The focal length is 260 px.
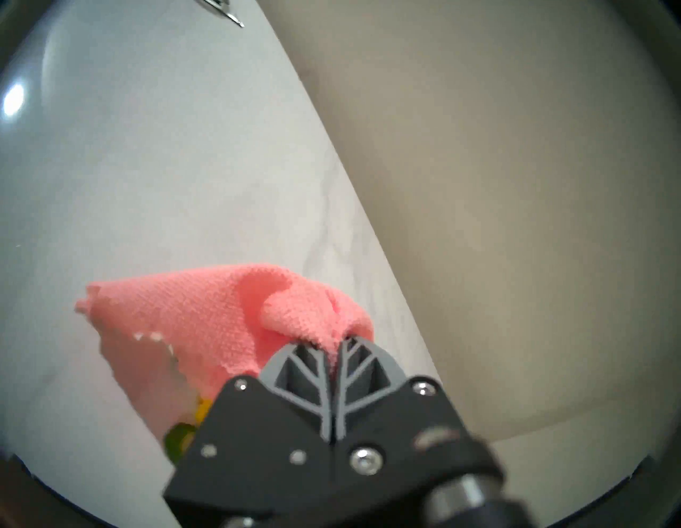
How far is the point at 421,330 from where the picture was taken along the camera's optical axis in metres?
0.956

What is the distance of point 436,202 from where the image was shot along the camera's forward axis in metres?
0.817

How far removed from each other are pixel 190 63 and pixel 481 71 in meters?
0.794

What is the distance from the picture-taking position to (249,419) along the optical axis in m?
0.059

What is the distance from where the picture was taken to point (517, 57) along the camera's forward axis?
0.619 meters

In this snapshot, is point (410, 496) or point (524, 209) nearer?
point (410, 496)

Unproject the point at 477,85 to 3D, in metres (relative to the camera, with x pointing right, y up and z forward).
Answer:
(0.419, 0.521, 0.684)

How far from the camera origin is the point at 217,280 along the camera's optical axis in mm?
119

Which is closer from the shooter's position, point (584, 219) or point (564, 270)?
point (584, 219)

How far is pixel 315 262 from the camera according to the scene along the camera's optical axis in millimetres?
366

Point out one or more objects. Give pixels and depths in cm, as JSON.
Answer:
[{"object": "pink cloth", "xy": [220, 317], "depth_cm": 11.6}]

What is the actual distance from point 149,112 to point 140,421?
23.7cm

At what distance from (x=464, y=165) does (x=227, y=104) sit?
0.706 meters

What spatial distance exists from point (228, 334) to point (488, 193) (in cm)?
86.5

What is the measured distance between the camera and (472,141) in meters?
0.736

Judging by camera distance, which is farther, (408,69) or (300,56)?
(300,56)

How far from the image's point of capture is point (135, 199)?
0.539 feet

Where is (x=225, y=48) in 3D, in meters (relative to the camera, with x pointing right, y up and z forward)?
(-0.182, 0.350, 0.369)
